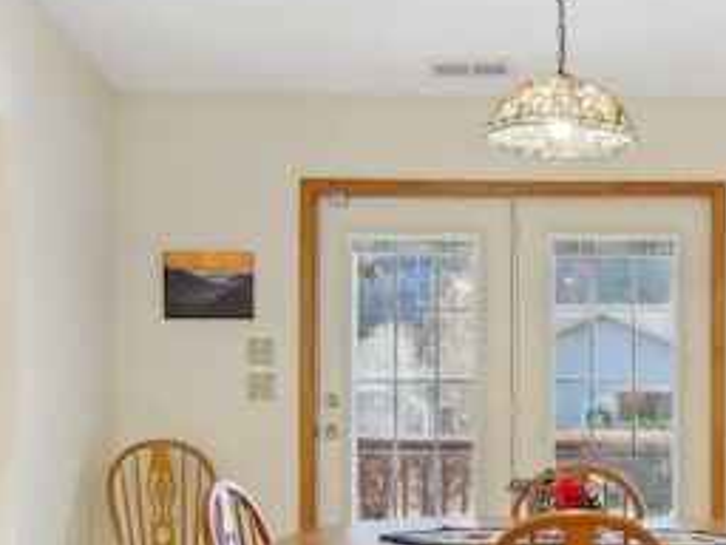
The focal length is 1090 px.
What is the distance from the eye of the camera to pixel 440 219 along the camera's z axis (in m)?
4.81

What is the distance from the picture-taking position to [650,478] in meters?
4.56

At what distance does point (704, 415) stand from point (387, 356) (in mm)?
1410

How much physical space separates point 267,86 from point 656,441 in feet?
7.44

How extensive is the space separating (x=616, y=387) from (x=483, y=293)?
711mm

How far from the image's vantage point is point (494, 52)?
14.5 ft

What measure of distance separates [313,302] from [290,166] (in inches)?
23.6

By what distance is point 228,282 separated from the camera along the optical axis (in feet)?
16.0

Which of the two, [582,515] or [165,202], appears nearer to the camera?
[582,515]

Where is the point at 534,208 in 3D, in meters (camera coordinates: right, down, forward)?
(0.75, -0.28, 4.72)

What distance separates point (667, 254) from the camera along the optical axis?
4.61m

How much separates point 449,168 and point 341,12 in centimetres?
86

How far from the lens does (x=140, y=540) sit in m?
4.77

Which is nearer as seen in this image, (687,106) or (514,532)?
(514,532)

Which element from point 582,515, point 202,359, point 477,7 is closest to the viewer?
point 582,515

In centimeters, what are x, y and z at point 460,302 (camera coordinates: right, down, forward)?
(43, 13, 476)

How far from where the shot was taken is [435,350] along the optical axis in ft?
15.6

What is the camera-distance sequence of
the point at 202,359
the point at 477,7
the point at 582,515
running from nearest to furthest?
the point at 582,515 → the point at 477,7 → the point at 202,359

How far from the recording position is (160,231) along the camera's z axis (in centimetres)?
498

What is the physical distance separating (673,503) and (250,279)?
2070 mm

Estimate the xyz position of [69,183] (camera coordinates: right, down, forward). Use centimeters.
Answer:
(-112, -34, 462)

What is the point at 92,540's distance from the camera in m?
4.77

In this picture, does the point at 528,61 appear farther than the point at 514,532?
Yes
